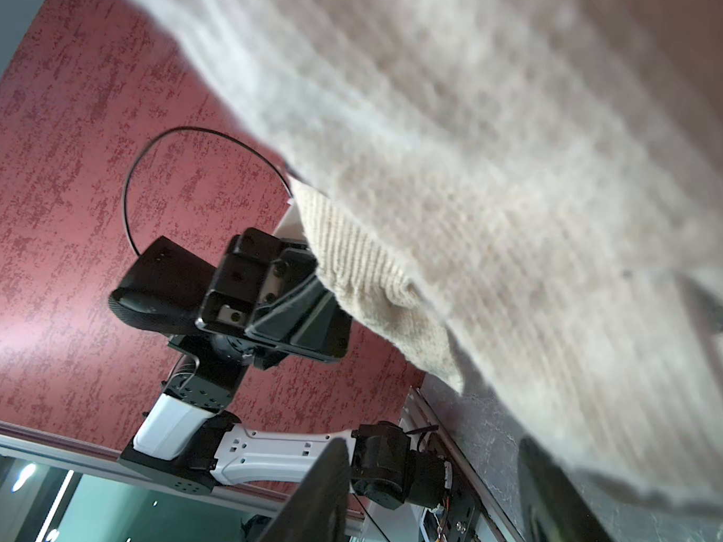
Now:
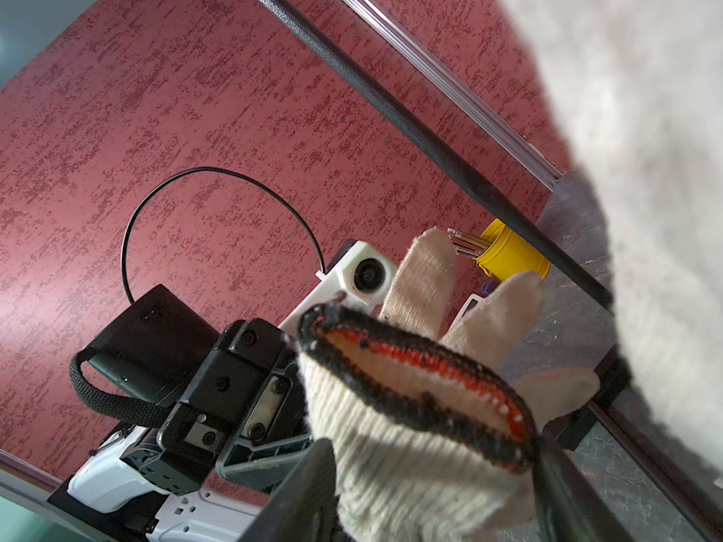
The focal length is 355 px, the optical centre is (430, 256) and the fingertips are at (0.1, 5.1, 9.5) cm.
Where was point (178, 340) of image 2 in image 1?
[190, 278]
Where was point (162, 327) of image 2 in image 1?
[173, 267]
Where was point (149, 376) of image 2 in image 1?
[173, 306]
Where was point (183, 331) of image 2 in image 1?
[192, 271]
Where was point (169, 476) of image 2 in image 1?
[204, 390]
